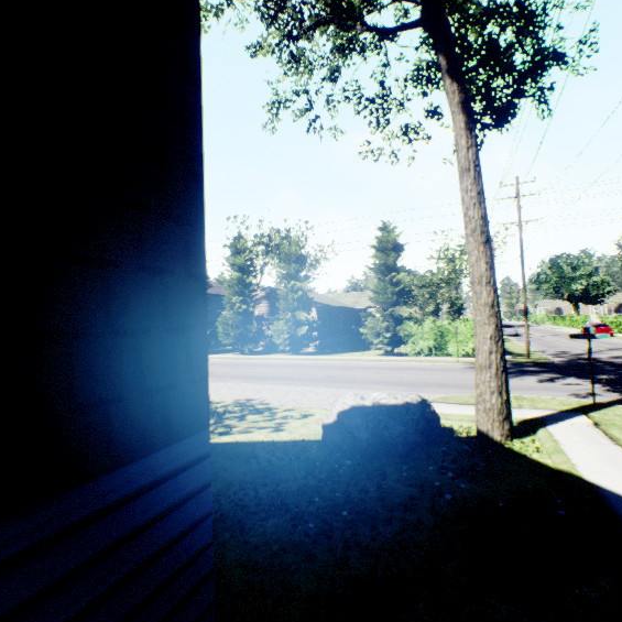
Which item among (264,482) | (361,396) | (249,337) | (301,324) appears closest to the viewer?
(264,482)

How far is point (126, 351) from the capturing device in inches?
60.9

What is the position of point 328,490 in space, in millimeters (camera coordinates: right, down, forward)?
(299, 3234, 6417)

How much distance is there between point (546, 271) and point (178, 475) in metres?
80.5

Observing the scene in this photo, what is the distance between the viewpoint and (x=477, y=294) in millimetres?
9064

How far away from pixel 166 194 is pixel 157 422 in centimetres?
115

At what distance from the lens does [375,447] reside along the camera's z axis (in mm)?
7983

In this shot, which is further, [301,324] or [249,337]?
[249,337]

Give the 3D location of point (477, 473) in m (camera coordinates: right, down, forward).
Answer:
(3.20, 3.16, 7.00)

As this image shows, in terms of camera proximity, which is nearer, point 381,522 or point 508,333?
point 381,522

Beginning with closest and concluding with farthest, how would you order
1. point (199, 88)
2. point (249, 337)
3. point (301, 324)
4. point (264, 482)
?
point (199, 88)
point (264, 482)
point (301, 324)
point (249, 337)

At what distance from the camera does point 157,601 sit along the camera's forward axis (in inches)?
65.4

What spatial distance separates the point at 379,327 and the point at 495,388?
18831mm

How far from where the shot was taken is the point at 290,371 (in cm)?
2153

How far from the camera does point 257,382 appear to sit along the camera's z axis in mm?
17838

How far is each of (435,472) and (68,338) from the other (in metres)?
7.40

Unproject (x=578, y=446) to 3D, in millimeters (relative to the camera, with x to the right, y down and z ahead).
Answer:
(5916, 3011, 8080)

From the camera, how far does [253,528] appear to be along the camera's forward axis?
5529 mm

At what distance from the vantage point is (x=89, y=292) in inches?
55.1

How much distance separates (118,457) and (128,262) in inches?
33.5

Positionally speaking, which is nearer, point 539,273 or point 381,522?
point 381,522

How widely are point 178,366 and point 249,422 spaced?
9.76 metres

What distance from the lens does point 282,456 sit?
8.16 m
